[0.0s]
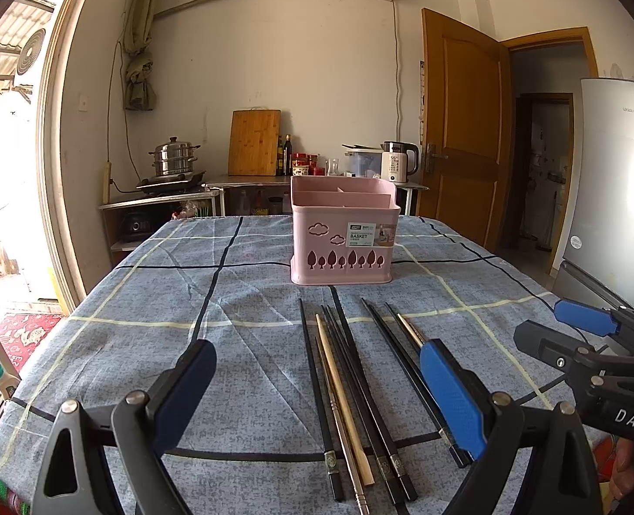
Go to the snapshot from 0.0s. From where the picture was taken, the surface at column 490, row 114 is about 1.358 m away.
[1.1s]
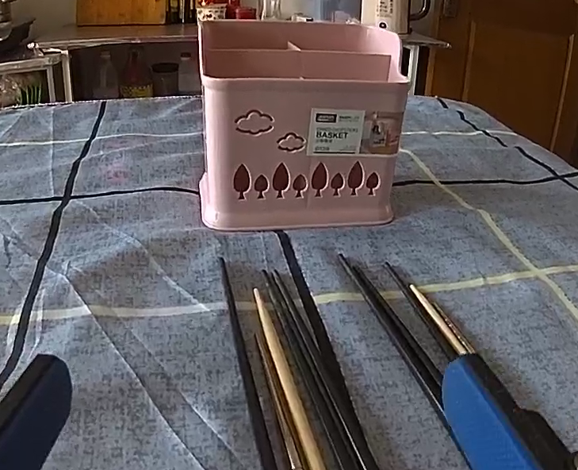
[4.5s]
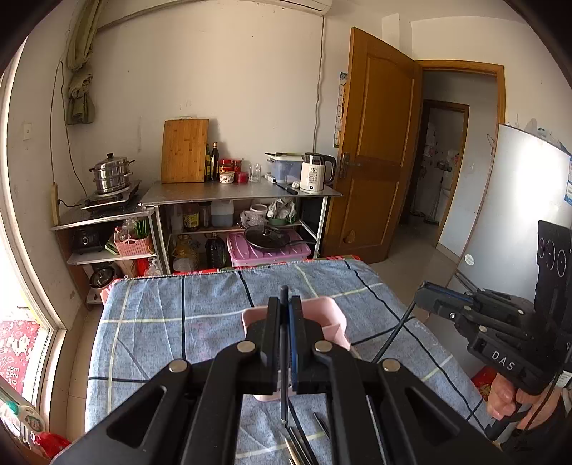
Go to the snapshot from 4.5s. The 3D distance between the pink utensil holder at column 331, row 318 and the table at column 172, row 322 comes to 0.340 m.
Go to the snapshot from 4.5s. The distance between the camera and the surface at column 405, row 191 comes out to 1.719 m.
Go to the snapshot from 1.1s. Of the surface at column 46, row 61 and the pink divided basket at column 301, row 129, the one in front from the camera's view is the pink divided basket at column 301, row 129.
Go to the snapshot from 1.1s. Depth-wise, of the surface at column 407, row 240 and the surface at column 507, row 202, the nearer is the surface at column 407, row 240.
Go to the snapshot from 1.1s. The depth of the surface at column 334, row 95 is 0.319 m.
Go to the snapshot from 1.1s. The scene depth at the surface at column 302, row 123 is 0.326 m.
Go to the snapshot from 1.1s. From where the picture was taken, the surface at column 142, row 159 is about 0.441 m away.
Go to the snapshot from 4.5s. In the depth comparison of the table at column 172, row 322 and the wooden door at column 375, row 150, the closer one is the table.
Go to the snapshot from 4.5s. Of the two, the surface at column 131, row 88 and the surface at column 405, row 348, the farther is the surface at column 131, row 88.
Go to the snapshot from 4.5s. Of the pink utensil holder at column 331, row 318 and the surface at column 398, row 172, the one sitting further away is the surface at column 398, row 172.
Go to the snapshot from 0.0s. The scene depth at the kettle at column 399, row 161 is 1.326 m.
